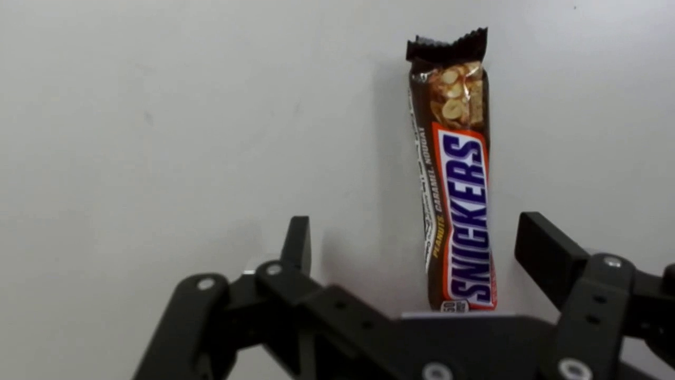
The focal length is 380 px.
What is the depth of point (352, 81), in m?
0.169
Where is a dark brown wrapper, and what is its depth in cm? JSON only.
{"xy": [449, 75], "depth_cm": 15.1}
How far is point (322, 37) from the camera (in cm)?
16.5
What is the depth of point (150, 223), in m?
0.175
